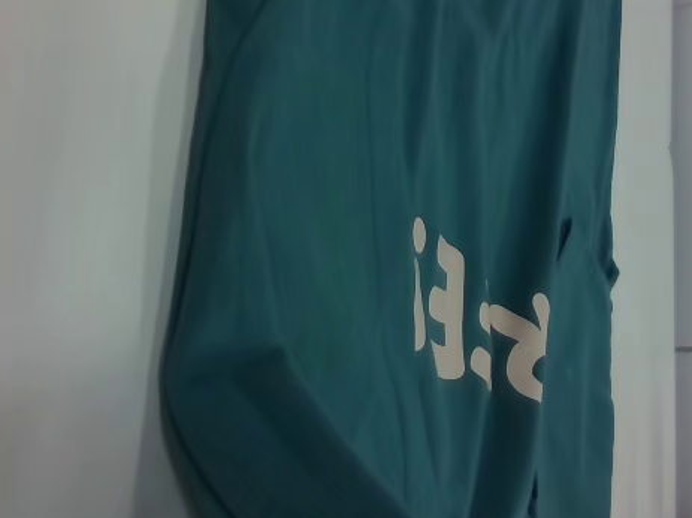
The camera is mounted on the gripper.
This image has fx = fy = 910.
> Tell me how far into the scene the surface at (621, 397) sits, measured from the camera. Measure in cm. A rough figure will do.
68
> Tell me how far into the scene the surface at (17, 114) sits, measured from the camera. Measure in cm. A rough figure will do.
17
> Tell me how far into the scene the surface at (395, 60) sits, measured from the camera. Measure in cm. A rough figure will do.
32
> Tell me how far into the scene the surface at (151, 82) sits, measured from the camera. Measure in cm. A rough figure will do.
21
> Tell me how far into the scene the surface at (331, 205) sits, measured from the camera. Measure in cm. A rough figure will do.
26
> Tell me how far into the scene the surface at (105, 351) sits, measured from the camera. Measure in cm. A rough figure will do.
19
> Less than 9.6 cm from the camera: is that where the surface at (27, 48) is?
No
> So how far is the surface at (331, 205) from the surface at (27, 48)? Measure in cm. A rough figure will do.
11
